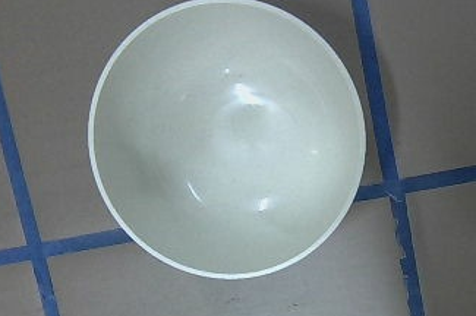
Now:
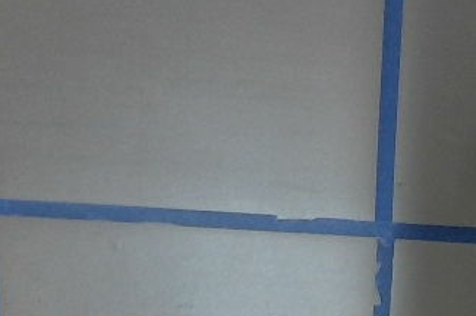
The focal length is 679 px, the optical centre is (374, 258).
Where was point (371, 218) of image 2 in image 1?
[379, 180]
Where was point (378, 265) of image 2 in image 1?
[395, 221]
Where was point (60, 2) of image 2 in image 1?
[77, 58]
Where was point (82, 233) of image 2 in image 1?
[129, 255]
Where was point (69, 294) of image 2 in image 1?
[127, 315]
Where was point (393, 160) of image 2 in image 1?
[386, 124]
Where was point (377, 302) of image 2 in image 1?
[402, 255]
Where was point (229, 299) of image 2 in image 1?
[270, 285]
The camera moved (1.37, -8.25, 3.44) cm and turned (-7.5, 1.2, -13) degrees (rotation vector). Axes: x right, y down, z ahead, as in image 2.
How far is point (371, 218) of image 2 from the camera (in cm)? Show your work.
Same point in image 1: (379, 180)
Lens distortion: small
Without the rotation = (379, 180) rotated by (7.5, -1.2, 13) degrees = (393, 90)
Disparity in y = 90 - 218 = -128 px
Pixels from centre = 90 - 258 = -168 px
Depth = (focal length * move down - pixels from centre * move ahead) / disparity = (679 * (-8.25) - (-168) * 3.44) / (-128) = (-5601.75 - (-577.92)) / (-128) = -5023.83 / (-128) = 39.2 cm
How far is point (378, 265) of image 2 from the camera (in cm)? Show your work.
Same point in image 1: (395, 221)
Lens distortion: small
Without the rotation = (395, 221) rotated by (7.5, -1.2, 13) degrees = (399, 136)
Disparity in y = 136 - 265 = -129 px
Pixels from centre = 136 - 258 = -122 px
Depth = (focal length * move down - pixels from centre * move ahead) / disparity = (679 * (-8.25) - (-122) * 3.44) / (-129) = (-5601.75 - (-419.68)) / (-129) = -5182.07 / (-129) = 40.2 cm
